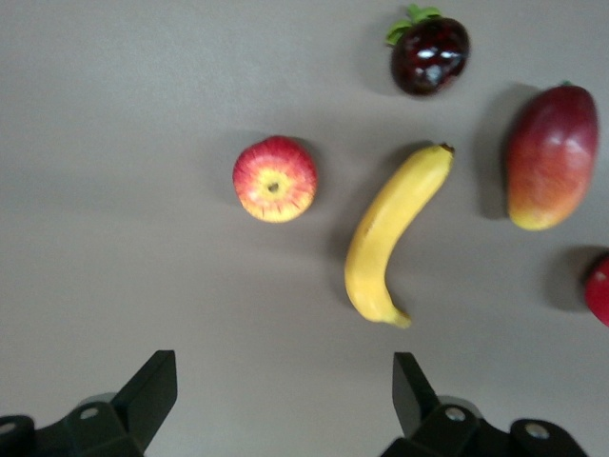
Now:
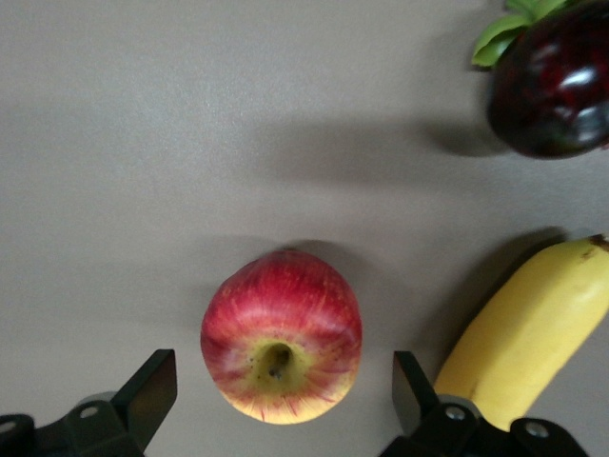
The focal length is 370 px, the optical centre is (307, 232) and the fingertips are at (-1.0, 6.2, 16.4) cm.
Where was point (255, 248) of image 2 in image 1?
[258, 137]
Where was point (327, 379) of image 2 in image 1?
[297, 194]
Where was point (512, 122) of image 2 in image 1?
[398, 74]
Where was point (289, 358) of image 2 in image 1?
[278, 186]
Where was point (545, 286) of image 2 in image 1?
[413, 165]
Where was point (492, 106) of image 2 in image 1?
[390, 65]
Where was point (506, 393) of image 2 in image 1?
[389, 220]
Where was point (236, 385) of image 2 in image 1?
[251, 195]
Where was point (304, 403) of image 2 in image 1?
[285, 206]
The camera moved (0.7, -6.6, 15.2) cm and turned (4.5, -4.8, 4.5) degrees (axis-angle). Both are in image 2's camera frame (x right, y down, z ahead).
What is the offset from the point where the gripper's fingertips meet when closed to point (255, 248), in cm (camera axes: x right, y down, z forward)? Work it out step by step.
Same point in image 1: (258, 137)
Lens distortion: small
Without the rotation = (258, 137) rotated by (-4.5, 4.8, -4.5) degrees = (284, 171)
Disparity in y = 171 − 248 = -77 px
Pixels from centre = 171 − 232 = -61 px
Depth = (focal length × move down − pixels from centre × move ahead) / disparity = (370 × (-6.6) − (-61) × 15.2) / (-77) = (-2442 − (-927.2)) / (-77) = -1514.8 / (-77) = 19.7 cm
Right of the camera = (x − centre x) × depth / focal length = (255 − 307) × 19.7 / 370 = -2.8 cm
Down from the camera = (y − centre y) × depth / focal length = (248 − 232) × 19.7 / 370 = 0.9 cm
From the fingertips = (right, down, depth) − fingertips = (-2.8, 0.9, 19.7) − (-1.0, 6.2, 16.4) = (-1.8, -5.3, 3.3) cm
Would the fingertips close on that exact spot? no
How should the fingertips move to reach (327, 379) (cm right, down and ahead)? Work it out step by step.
Same point in image 1: (297, 194)
Lens distortion: small
Without the rotation = (297, 194) rotated by (-4.5, 4.8, -4.5) degrees = (326, 223)
Disparity in y = 223 − 379 = -156 px
Pixels from centre = 223 − 232 = -9 px
Depth = (focal length × move down − pixels from centre × move ahead) / disparity = (370 × (-6.6) − (-9) × 15.2) / (-156) = (-2442 − (-136.8)) / (-156) = -2305.2 / (-156) = 14.8 cm
Right of the camera = (x − centre x) × depth / focal length = (327 − 307) × 14.8 / 370 = 0.8 cm
Down from the camera = (y − centre y) × depth / focal length = (379 − 232) × 14.8 / 370 = 5.9 cm
From the fingertips = (right, down, depth) − fingertips = (0.8, 5.9, 14.8) − (-1.0, 6.2, 16.4) = (1.8, -0.3, -1.6) cm
Would the fingertips close on that exact spot? yes
